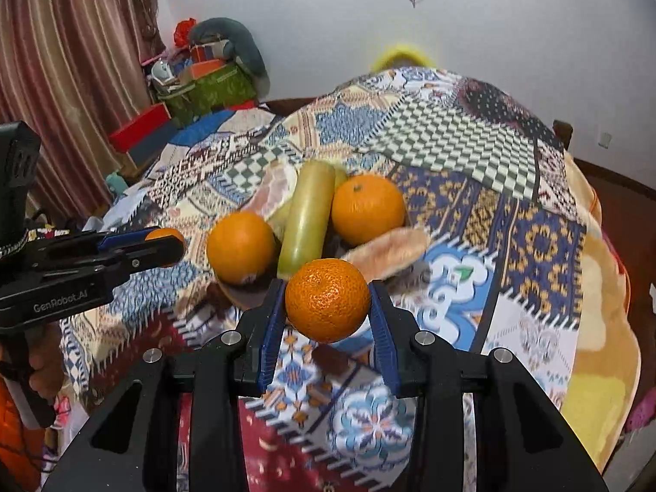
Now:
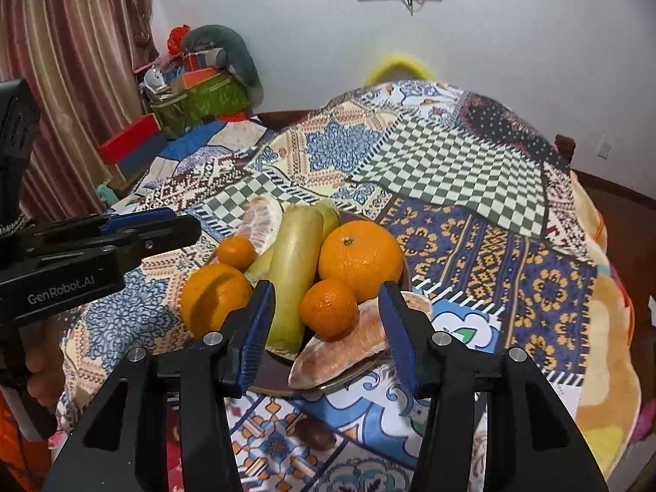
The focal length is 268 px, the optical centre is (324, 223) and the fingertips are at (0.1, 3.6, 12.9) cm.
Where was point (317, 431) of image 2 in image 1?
[333, 357]
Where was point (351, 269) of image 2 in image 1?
[361, 209]
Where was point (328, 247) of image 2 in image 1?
[339, 194]
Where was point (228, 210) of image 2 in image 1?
[246, 178]
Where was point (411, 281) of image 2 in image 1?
[413, 228]
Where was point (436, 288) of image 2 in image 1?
[434, 234]
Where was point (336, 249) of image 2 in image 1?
[347, 195]
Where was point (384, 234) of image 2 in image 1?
[389, 185]
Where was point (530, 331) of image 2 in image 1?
[524, 275]
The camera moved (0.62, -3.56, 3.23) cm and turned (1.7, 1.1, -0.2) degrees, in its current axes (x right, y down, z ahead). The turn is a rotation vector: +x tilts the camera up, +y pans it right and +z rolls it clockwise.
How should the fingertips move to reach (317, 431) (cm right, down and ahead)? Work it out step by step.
Same point in image 1: (333, 357)
Lens distortion: too large to triangulate
Depth by eye ~ 13.3 cm
Right of the camera ~ -0.4 cm
Down from the camera ~ 13.3 cm
Offset = (right, down, depth) - fingertips = (-0.4, 13.3, 13.3) - (0.1, 3.6, 12.9) = (-0.5, 9.7, 0.4) cm
Between the fingers? no
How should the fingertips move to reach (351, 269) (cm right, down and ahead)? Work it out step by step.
Same point in image 1: (361, 209)
Lens distortion: small
Without the rotation = (361, 209) rotated by (-1.7, -1.1, 0.2) degrees = (356, 217)
Disparity in y = 217 - 269 = -52 px
Pixels from centre = 217 - 223 = -6 px
Depth = (focal length * move down - pixels from centre * move ahead) / disparity = (268 * (-3.56) - (-6) * 3.23) / (-52) = (-954.08 - (-19.38)) / (-52) = -934.7 / (-52) = 18.0 cm
Right of the camera = (x - centre x) * depth / focal length = (351 - 324) * 18.0 / 268 = 1.8 cm
Down from the camera = (y - centre y) * depth / focal length = (269 - 223) * 18.0 / 268 = 3.1 cm
Offset = (right, down, depth) - fingertips = (1.8, 3.1, 18.0) - (0.1, 3.6, 12.9) = (1.7, -0.5, 5.1) cm
Between the fingers? no
